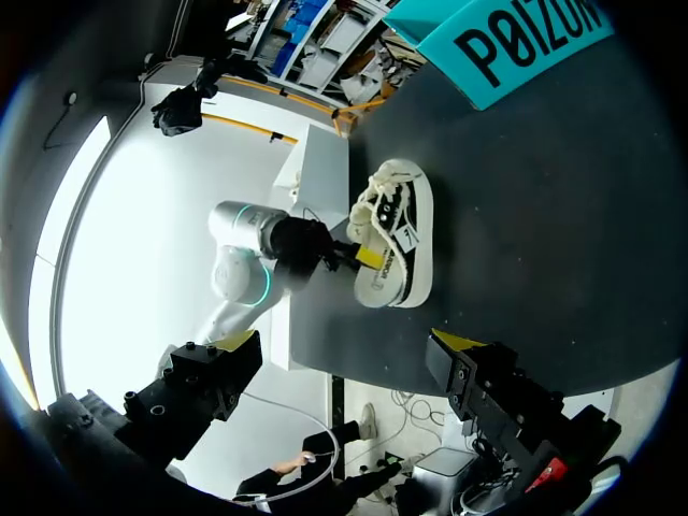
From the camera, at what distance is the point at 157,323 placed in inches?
43.50

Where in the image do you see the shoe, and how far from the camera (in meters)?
[396,244], 0.292 meters

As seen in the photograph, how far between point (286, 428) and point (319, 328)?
1453mm

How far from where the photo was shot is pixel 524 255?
20.1 centimetres

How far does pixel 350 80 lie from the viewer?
190.5cm

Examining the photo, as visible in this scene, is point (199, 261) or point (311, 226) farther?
point (199, 261)

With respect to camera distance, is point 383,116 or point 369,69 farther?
point 369,69

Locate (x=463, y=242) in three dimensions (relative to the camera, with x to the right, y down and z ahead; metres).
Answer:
(0.161, -0.018, 0.279)

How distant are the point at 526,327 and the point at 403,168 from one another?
29.6cm

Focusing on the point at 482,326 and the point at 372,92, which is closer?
the point at 482,326

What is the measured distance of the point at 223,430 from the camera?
1.113 m

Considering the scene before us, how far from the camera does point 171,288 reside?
1.218 metres

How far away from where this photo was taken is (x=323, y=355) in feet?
1.809

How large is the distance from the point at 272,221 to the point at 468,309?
33.5 cm

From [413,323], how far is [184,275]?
1552 mm

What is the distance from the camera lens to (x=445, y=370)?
85mm

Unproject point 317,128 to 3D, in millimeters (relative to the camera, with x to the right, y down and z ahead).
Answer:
(-83, -382, 604)

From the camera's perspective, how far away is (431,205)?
1.098ft
